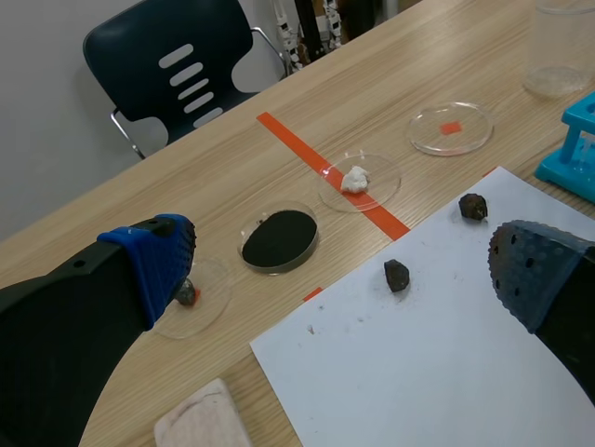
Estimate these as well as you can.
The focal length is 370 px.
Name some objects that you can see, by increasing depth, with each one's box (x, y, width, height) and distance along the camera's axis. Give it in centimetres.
- white paper sheet: [251, 169, 344, 278]; 28.2 cm
- dark rock: [384, 260, 26, 32]; 30.5 cm
- blue test tube rack: [536, 92, 59, 111]; 32.6 cm
- dark rock: [458, 194, 30, 28]; 33.0 cm
- dark rock: [175, 278, 23, 28]; 36.0 cm
- clear petri dish: [154, 257, 77, 82]; 38.3 cm
- petri dish with black powder: [238, 201, 81, 74]; 38.9 cm
- clear plastic beaker: [524, 0, 71, 97]; 39.2 cm
- white chunk: [341, 166, 28, 28]; 39.7 cm
- clear petri dish: [523, 66, 69, 32]; 40.7 cm
- clear petri dish: [318, 151, 83, 61]; 41.2 cm
- clear petri dish: [408, 102, 86, 54]; 42.7 cm
- dark blue chair: [84, 0, 204, 159]; 105.5 cm

